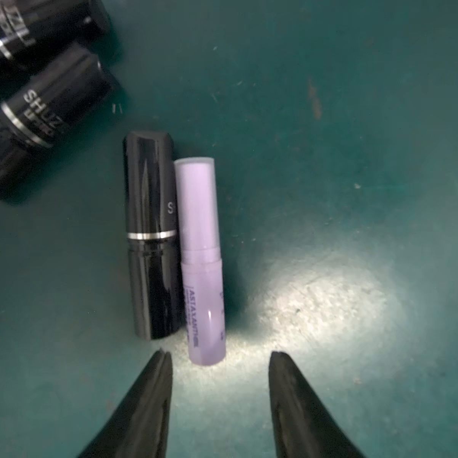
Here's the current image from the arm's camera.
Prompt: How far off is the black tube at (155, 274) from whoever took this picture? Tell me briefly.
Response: 10.3 cm.

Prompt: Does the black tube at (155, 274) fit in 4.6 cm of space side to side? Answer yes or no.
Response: Yes.

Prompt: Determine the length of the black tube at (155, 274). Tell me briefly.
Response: That's around 7.8 cm.

